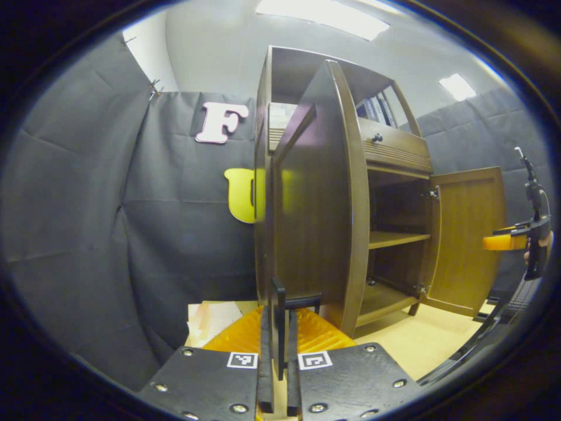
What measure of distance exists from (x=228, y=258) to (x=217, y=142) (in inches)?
26.50

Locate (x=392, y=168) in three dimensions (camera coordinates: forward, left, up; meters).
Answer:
(0.467, -0.332, 0.141)

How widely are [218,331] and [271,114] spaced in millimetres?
667

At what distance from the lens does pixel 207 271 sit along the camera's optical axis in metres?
0.79

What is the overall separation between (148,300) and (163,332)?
235 mm

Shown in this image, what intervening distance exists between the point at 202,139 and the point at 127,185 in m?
0.47

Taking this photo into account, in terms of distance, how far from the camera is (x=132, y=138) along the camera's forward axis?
633mm

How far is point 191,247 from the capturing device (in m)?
0.78

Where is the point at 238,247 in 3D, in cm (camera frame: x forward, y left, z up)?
(84.7, 19.9, -19.5)

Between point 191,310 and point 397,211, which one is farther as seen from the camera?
point 397,211

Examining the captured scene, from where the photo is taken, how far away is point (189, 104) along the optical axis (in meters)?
0.84

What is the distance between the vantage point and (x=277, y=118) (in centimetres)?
39.5

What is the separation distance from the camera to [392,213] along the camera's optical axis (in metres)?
0.74

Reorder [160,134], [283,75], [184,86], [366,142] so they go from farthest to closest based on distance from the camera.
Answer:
[184,86] → [160,134] → [283,75] → [366,142]

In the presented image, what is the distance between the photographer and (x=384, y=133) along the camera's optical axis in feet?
1.52

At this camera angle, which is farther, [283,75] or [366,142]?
[283,75]

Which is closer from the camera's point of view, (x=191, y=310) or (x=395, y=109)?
(x=191, y=310)

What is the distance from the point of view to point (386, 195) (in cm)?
77.5

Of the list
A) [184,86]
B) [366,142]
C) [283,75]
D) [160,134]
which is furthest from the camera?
[184,86]

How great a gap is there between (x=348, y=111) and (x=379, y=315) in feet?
2.18

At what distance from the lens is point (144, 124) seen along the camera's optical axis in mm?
714

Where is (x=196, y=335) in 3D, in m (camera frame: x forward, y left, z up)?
(0.361, 0.227, -0.386)

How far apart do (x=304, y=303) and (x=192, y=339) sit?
17.61 inches
